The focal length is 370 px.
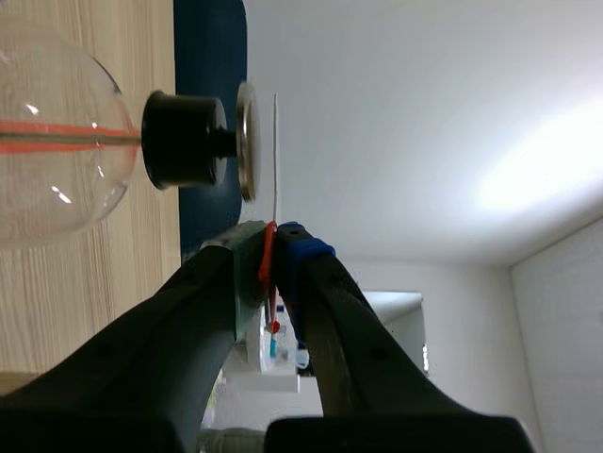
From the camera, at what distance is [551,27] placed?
949mm

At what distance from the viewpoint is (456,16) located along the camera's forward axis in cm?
93.2

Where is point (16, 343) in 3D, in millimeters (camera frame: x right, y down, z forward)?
(-181, 74, 226)

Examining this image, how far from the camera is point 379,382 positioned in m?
0.061

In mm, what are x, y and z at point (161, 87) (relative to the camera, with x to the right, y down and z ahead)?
(-174, -164, 439)

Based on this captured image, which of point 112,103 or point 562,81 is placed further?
point 562,81

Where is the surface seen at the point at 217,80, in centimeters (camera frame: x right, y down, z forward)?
(-14.3, -22.8, 58.4)

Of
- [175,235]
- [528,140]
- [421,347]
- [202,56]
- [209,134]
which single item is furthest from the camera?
[421,347]

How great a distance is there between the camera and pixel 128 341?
0.066m

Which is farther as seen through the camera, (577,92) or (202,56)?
(577,92)

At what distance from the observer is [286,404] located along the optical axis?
2.219 meters

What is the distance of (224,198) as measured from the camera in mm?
600

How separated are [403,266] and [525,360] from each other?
962mm

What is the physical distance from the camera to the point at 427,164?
1508 mm

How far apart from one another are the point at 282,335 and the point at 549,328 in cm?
161.8

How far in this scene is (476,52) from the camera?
1.021 metres

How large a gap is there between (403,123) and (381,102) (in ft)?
0.450

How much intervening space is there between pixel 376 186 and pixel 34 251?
1.538m

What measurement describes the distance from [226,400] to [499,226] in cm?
187.9

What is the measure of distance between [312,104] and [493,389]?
212.1cm

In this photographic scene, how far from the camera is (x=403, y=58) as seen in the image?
1.051 m

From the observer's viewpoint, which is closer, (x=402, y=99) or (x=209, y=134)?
(x=209, y=134)

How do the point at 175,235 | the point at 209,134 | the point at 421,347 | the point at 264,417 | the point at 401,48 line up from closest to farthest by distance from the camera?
the point at 209,134
the point at 175,235
the point at 401,48
the point at 264,417
the point at 421,347
